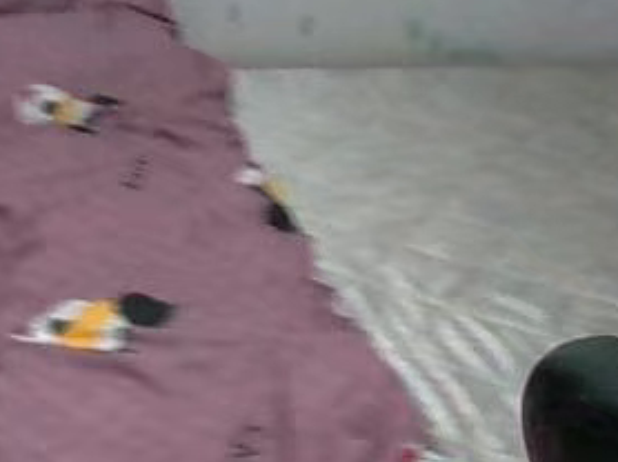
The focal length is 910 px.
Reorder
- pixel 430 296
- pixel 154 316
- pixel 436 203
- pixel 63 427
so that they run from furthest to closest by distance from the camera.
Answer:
1. pixel 436 203
2. pixel 430 296
3. pixel 154 316
4. pixel 63 427

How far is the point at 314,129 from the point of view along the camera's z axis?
1.264 metres

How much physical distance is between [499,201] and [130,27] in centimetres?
57.0

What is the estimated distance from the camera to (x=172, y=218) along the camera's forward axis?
36.10 inches

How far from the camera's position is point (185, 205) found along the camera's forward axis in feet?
3.104

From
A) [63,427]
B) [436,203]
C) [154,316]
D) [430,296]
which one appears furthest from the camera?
[436,203]

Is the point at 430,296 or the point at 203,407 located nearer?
the point at 203,407

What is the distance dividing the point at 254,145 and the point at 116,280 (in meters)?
0.428

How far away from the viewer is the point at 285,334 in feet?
2.461

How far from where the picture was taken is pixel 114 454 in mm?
606

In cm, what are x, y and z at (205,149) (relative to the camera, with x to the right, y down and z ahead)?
(-12.3, -9.4, 107.0)

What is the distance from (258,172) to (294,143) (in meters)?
0.224

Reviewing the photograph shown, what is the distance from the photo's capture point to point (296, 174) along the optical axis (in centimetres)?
112.4

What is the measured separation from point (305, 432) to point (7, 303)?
30.3cm

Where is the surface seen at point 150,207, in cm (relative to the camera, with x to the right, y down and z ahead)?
(-16.7, -2.4, 93.8)

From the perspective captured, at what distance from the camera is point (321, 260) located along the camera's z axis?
93.1 centimetres

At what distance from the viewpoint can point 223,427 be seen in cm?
64.0

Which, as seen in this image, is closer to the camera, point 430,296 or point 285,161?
point 430,296

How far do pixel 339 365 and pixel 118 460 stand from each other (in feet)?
0.654

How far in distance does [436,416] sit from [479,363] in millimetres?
92

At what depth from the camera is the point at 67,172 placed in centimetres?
99.4

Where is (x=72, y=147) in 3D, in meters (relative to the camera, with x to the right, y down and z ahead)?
(-0.278, -0.098, 1.049)
